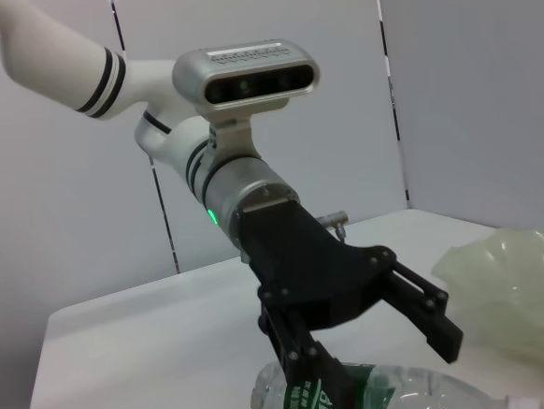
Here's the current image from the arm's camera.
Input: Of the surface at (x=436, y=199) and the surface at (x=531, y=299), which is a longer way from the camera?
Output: surface at (x=436, y=199)
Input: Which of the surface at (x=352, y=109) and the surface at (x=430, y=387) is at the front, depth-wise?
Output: surface at (x=430, y=387)
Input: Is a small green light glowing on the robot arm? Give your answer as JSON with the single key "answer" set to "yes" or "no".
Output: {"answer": "yes"}
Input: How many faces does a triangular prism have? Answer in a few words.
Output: Five faces
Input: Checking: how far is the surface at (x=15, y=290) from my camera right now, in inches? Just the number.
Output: 32.8
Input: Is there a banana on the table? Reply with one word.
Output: No
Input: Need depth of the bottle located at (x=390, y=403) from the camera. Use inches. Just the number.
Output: 13.1
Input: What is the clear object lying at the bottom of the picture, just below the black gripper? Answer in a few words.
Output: A plastic bottle
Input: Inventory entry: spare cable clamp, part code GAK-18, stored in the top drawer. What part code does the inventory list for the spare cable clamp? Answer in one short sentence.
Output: The part code for the spare cable clamp is GAK-18.
